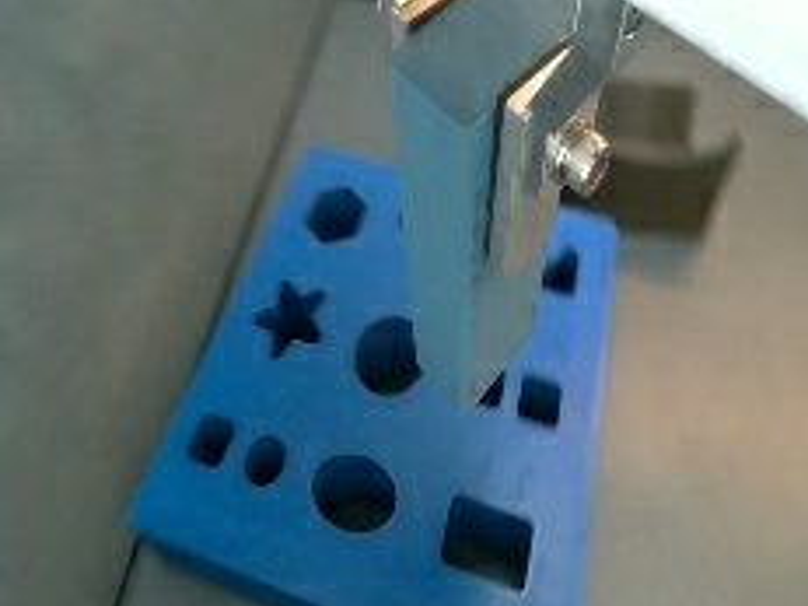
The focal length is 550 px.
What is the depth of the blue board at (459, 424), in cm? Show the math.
True size ≈ 22.6 cm
Opposite edges: (222, 326), (594, 480)
Size in pixels = √((594 - 222)² + (480 - 326)²) = 403 px
Depth = focal length × true size / size in pixels = 550 × 22.6 / 403 = 30.8 cm
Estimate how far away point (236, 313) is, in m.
0.339
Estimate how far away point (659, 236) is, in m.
0.432
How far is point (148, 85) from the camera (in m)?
0.397
